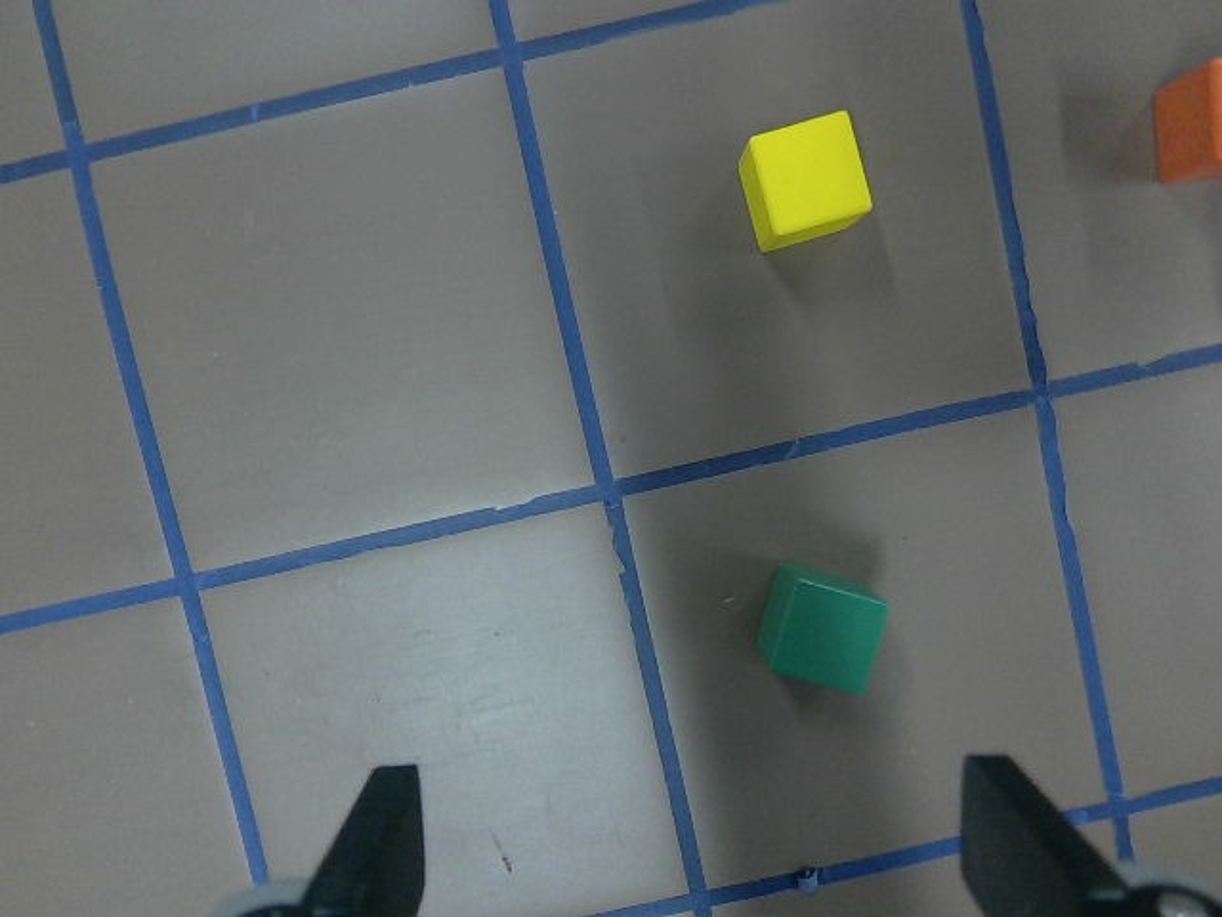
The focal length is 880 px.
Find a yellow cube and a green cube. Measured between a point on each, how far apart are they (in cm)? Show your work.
Yellow cube: pixel (799, 170), depth ≈ 42.7 cm
Green cube: pixel (821, 635), depth ≈ 44.1 cm
Offset across the image ≈ 22.8 cm
Depth offset = 44.1 - 42.7 = 1.4 cm
Straight-line distance = √(offset across the image² + depth offset²) = √(22.8² + 1.4²) = 22.8 cm
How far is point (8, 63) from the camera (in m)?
0.47
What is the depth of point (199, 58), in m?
0.47
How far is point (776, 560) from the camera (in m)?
0.49
